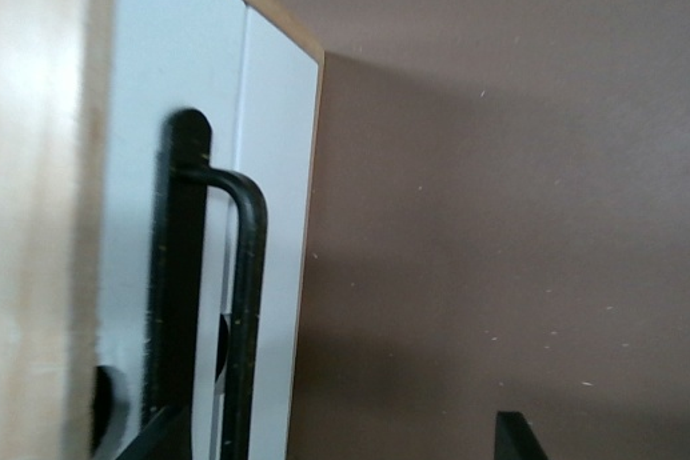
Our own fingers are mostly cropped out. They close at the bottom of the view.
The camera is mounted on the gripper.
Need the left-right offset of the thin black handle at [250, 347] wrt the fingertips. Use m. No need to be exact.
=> left by 0.04 metres
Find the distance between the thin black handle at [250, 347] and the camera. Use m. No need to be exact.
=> 0.19 metres
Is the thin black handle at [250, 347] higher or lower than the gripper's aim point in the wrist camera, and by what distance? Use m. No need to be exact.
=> up by 0.02 metres
